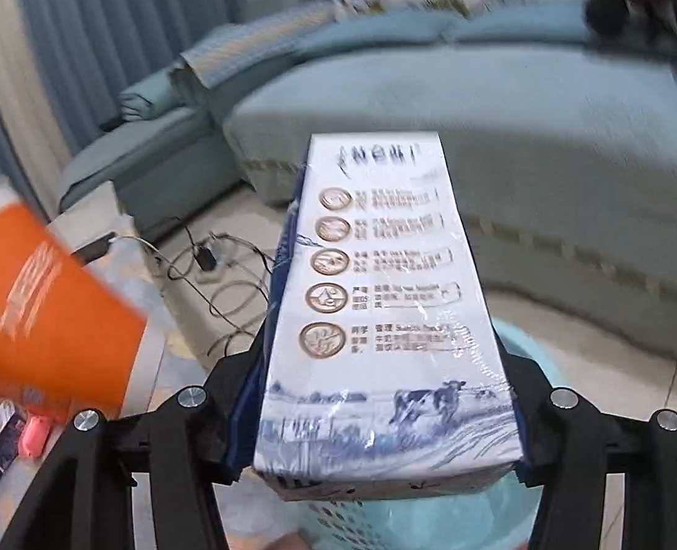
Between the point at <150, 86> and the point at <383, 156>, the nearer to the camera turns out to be the point at <383, 156>.
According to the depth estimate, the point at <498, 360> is eight centimetres from the camera.
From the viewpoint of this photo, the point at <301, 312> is nine centimetres away.
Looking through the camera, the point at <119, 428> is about seven centimetres away.
